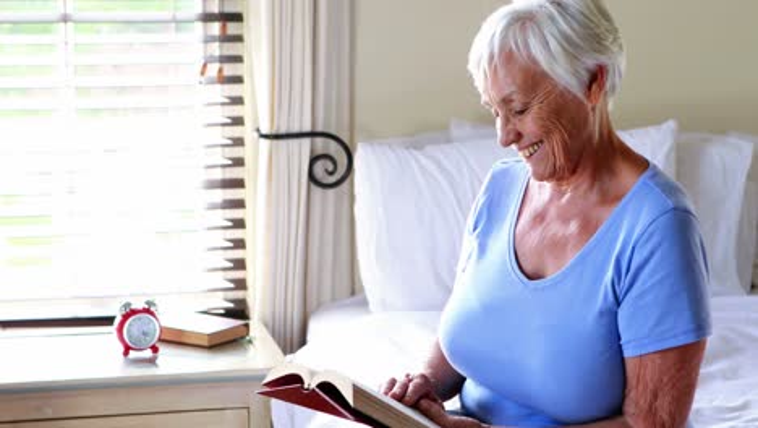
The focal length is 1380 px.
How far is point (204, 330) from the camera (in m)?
2.91
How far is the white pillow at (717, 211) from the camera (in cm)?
318.9
